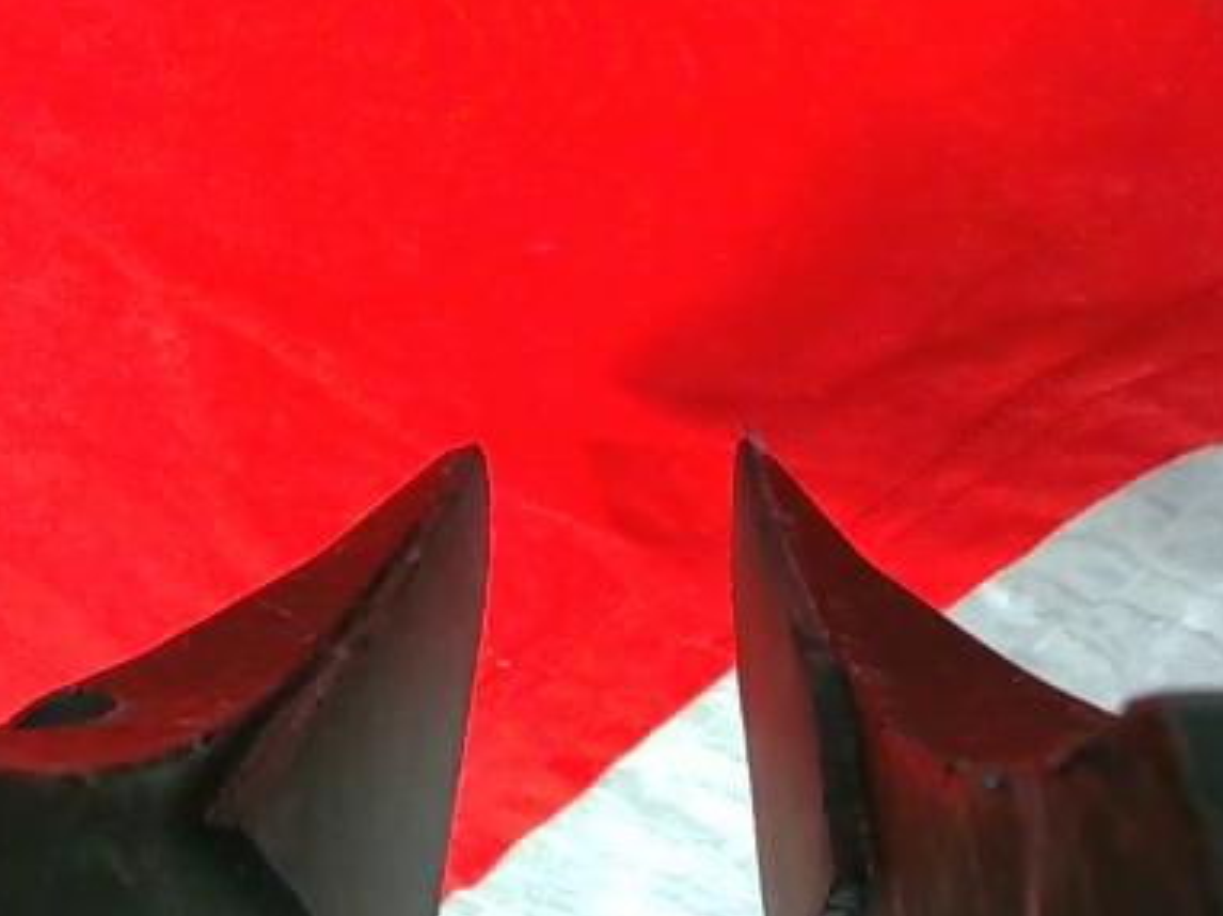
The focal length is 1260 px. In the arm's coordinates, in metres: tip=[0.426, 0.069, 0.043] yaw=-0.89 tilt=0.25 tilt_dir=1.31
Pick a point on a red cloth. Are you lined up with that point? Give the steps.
Red cloth: pixel (235, 36)
Going straight down, the gripper lands at: (638, 341)
Error right in the picture: about -0.048 m
Error up in the picture: about 0.040 m
Picture right, in the arm's axes = (cos(yaw), sin(yaw)) = (cos(-0.89), sin(-0.89)) = (0.629, -0.777)
Picture up, in the arm's axes = (-sin(yaw), cos(yaw)) = (0.777, 0.629)
Move = error right * picture right + error up * picture up = -0.048 * (0.629, -0.777) + 0.040 * (0.777, 0.629) = (0.001, 0.062) m
Goal = tip + move = (0.426, 0.069) + (0.001, 0.062) = (0.427, 0.131) m
Distance to move = sqrt(0.001^2 + 0.062^2) = 0.062 m
Lined up (within 0.02 m)? 0.062 >= 0.02, so no
